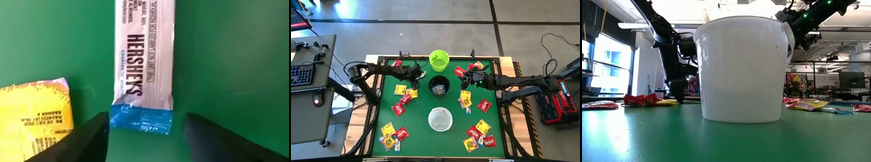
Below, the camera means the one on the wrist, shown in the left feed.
What's the range from the camera to the yellow packet at pixel (19, 119)? Roughly is fine. Don't use digits.
Answer:
Twelve centimetres.
how far is the hand from the blue-and-white candy bar at pixel (143, 38) at the finger tips
Roughly is fine. Don't use digits.
Answer:
Four centimetres.
The yellow packet at pixel (19, 119) sits on which side of the fingers, left or right?
Answer:
Left.
